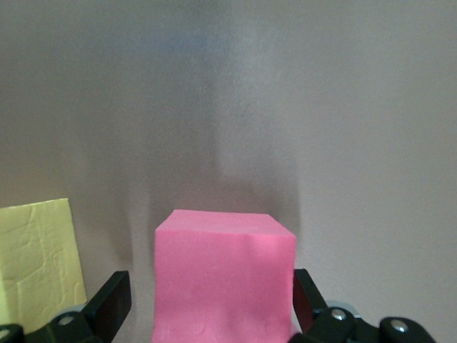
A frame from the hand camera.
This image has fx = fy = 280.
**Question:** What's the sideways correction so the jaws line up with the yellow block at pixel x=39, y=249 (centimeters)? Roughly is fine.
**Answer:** 8 centimeters left

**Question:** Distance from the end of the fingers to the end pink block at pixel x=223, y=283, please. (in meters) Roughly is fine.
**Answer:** 0.05 meters

